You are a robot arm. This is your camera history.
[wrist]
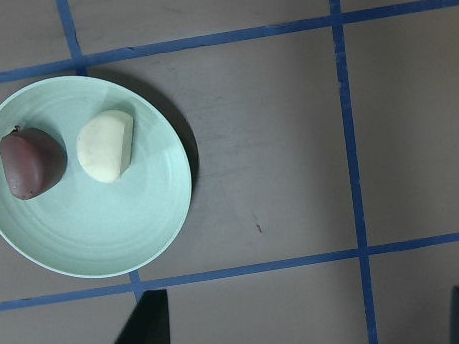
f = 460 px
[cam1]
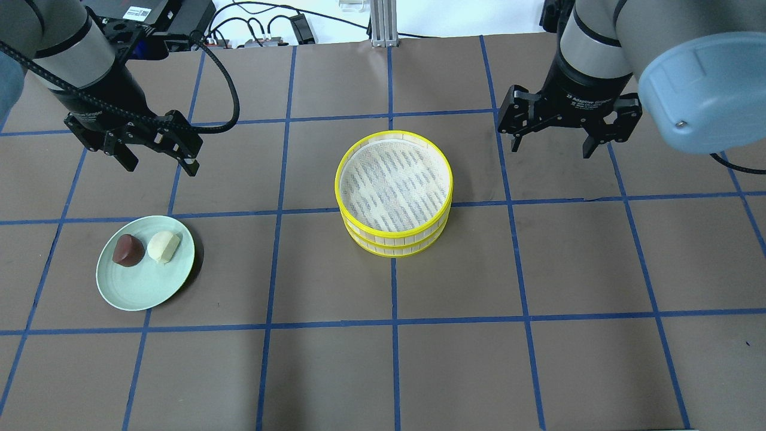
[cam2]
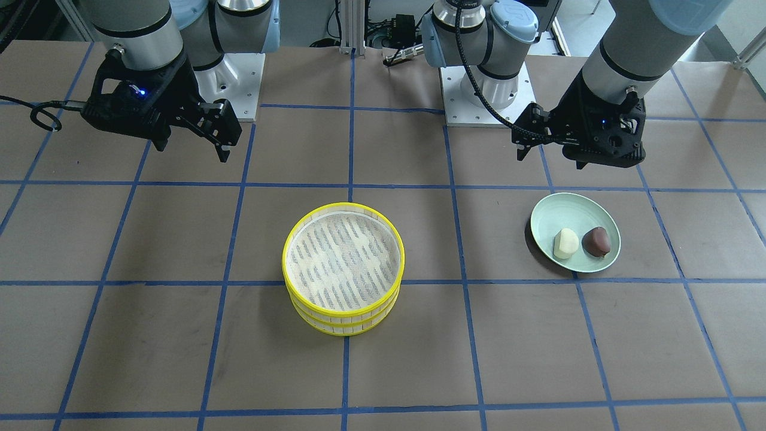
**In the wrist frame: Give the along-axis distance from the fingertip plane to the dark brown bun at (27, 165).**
~0.251m

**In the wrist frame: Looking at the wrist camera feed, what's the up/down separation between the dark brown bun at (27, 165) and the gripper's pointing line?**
up 0.003m

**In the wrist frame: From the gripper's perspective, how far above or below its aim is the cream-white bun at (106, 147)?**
up 0.019m

